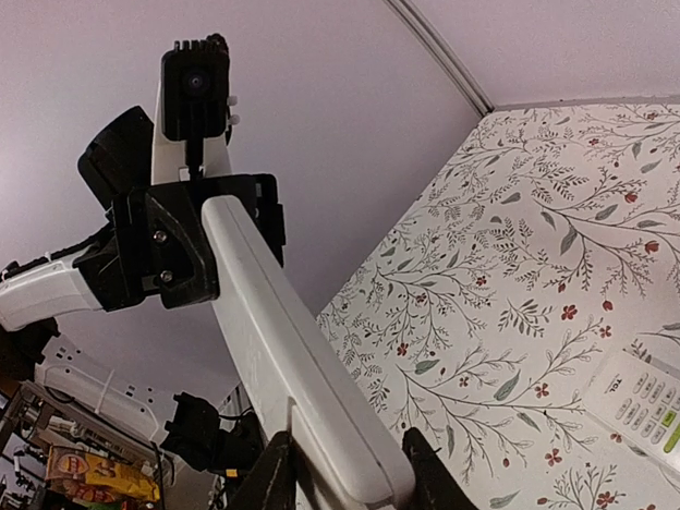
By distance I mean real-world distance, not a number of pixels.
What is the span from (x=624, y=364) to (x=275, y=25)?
2.214 feet

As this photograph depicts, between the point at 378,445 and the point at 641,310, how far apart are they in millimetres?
301

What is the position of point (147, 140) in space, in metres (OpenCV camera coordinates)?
(-0.141, -0.084, 0.239)

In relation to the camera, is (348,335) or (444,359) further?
(348,335)

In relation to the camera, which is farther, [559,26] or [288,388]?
[559,26]

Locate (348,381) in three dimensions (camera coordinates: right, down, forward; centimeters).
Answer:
(0.2, 2.9, 8.2)

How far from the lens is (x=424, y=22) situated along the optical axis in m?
0.611

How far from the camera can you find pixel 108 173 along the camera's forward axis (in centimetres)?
23.5

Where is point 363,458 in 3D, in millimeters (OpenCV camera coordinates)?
(5, 40, 66)

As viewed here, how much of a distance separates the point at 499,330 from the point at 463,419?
0.097m

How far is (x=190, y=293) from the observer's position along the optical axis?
0.514 ft

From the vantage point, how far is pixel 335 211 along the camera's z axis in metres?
0.676

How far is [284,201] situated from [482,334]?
40.9 cm

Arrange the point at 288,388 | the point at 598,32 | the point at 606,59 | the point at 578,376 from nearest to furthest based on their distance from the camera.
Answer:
the point at 288,388, the point at 578,376, the point at 598,32, the point at 606,59

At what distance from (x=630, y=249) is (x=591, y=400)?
0.157 metres

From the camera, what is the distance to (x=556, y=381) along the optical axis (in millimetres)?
269

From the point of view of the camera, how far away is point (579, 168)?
39.6cm

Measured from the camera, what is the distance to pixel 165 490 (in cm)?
62.0

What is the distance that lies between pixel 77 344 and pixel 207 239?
0.641m

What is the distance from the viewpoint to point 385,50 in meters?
0.631

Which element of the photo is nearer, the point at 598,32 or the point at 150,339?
the point at 598,32

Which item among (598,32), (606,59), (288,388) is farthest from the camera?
(606,59)

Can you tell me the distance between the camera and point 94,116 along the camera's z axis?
49.5 centimetres
